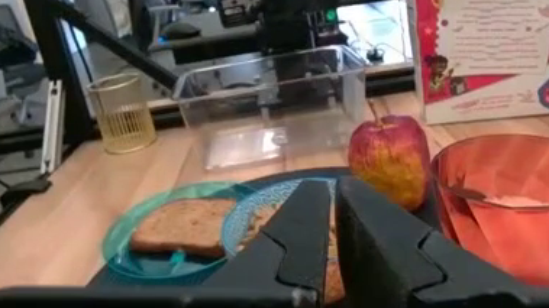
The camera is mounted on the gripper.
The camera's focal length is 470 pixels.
fingertips to the red apple at x=388, y=149: 305 millimetres
gripper advance to level with the cup at x=523, y=184: 158 millimetres
the cup at x=523, y=184 sideways distance from gripper: right 133 millimetres
